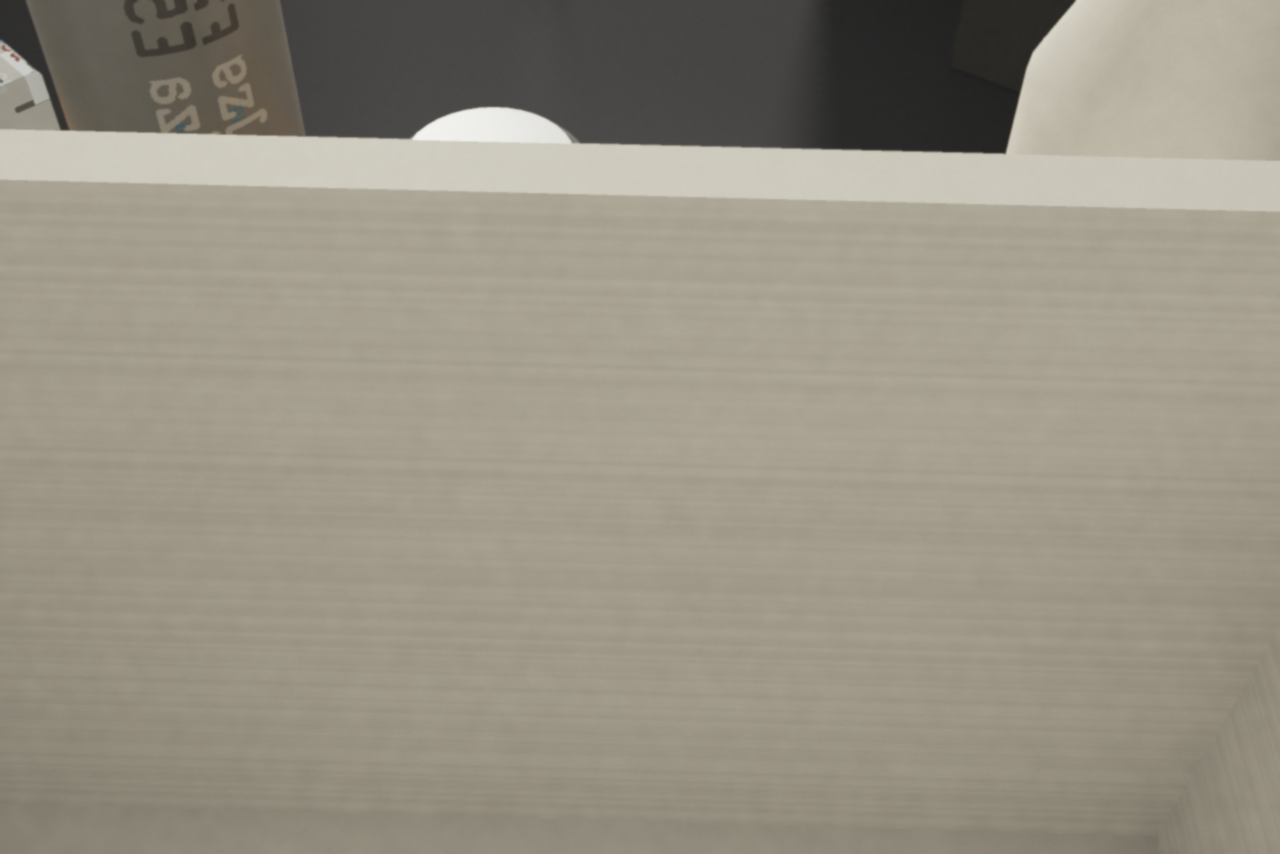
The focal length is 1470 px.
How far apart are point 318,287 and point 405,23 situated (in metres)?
1.91

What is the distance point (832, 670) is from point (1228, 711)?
0.319 ft

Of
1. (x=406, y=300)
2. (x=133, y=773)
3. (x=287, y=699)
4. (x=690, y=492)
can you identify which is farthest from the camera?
(x=133, y=773)

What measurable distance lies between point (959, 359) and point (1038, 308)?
1.7 cm

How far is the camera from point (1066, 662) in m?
0.34

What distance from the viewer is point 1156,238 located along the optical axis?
24.4cm

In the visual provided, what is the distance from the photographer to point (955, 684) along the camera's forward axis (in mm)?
347

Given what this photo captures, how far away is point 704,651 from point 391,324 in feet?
0.39

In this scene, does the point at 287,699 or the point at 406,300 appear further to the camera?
the point at 287,699

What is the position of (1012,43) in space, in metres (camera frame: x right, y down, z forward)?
(0.488, -0.503, 1.930)

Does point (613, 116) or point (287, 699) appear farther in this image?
point (613, 116)

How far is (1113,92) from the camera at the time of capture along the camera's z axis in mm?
295

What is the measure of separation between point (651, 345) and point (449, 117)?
0.514 feet

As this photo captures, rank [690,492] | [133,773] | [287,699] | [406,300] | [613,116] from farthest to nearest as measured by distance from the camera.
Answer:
[613,116], [133,773], [287,699], [690,492], [406,300]

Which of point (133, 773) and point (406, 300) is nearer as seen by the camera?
point (406, 300)

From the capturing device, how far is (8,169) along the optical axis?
24.3 centimetres

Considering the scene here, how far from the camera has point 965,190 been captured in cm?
24.2

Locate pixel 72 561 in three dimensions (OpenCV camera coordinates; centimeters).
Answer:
(-12.3, 2.9, 31.9)

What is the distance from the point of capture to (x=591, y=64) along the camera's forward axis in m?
2.00

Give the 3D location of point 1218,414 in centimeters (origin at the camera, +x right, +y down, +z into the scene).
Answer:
(10.8, -0.2, 27.6)

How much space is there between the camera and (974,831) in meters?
0.40

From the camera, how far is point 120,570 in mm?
321

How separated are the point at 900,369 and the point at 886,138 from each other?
1.70m
